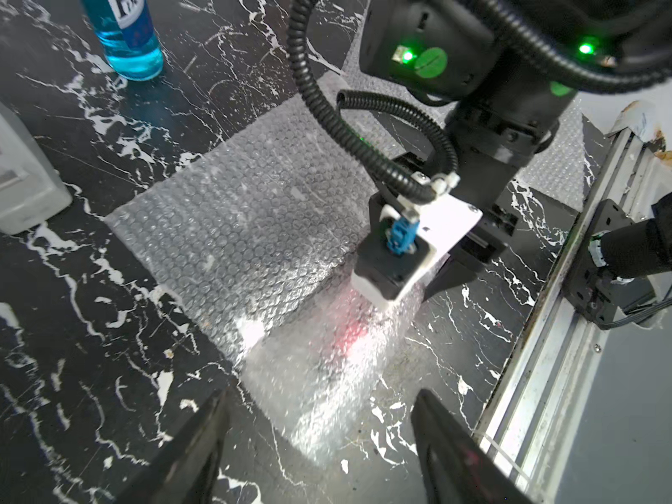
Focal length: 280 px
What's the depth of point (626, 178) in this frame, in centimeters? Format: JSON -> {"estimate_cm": 49.9}
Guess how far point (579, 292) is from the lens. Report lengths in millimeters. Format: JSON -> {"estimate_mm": 375}
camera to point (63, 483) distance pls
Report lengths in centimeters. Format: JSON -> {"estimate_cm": 18.9}
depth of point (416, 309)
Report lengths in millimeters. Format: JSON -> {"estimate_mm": 309}
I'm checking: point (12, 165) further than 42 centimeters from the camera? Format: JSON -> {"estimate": false}
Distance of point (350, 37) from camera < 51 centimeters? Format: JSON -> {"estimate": true}
